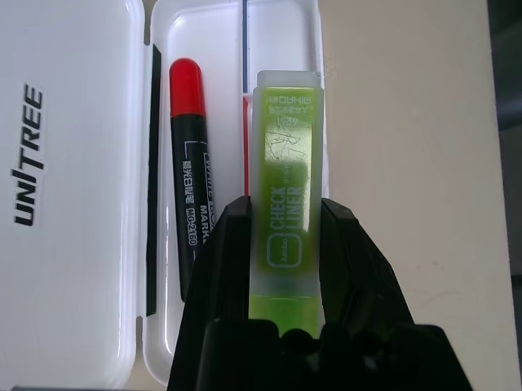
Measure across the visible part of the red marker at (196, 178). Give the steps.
True size ≈ 1.7 cm
Edge pixels: (174, 180), (210, 178)
Apparent size = sqrt((210 - 174)^2 + (180 - 178)^2) = 36 px
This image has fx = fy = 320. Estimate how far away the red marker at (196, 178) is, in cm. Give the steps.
Depth = focal length * true size / apparent size = 320 * 1.7 / 36 = 15.1 cm
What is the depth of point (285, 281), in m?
0.104
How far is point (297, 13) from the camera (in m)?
0.163
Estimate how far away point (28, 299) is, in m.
0.117
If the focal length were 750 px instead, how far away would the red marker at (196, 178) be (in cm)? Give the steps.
Depth = focal length * true size / apparent size = 750 * 1.7 / 36 = 35.4 cm
